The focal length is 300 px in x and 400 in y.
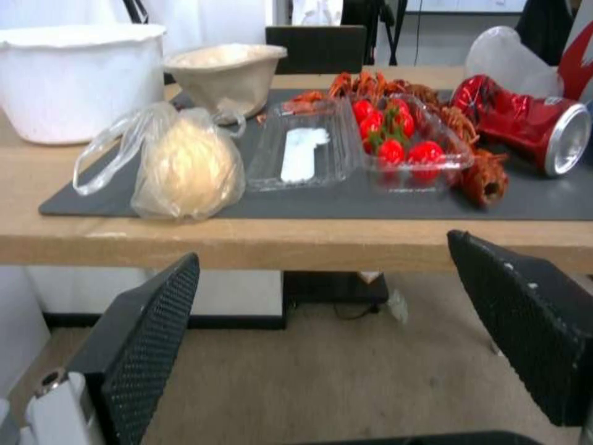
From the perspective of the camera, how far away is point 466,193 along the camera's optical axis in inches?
10.21

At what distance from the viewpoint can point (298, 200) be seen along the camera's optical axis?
0.883ft

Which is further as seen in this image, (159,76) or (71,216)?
(159,76)

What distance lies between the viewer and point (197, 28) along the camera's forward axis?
2.422ft

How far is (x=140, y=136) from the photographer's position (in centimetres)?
24.1

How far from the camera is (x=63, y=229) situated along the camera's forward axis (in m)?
0.245

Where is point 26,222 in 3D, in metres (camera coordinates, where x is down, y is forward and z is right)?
(-0.004, 0.253, -0.229)

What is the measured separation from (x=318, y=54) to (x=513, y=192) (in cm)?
51.2

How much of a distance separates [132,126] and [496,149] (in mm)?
365

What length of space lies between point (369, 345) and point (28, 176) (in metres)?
1.039

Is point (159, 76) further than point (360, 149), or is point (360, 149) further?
point (159, 76)

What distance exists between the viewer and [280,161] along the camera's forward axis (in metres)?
0.315

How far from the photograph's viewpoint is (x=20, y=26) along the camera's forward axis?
2.369 ft

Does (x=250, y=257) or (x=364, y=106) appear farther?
(x=364, y=106)

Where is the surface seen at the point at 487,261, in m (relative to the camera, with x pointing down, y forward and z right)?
(0.008, 0.091, 0.059)

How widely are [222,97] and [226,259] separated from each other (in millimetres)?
214

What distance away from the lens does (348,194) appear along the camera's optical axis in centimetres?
27.4

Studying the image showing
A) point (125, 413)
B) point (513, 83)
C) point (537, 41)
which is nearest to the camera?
point (125, 413)

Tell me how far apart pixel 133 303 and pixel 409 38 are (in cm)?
290.2

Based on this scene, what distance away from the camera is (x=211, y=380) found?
3.310 ft

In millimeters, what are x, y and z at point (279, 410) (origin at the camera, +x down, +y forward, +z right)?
(431, 937, -50)

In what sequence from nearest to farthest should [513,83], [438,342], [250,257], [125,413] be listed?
[125,413], [250,257], [513,83], [438,342]
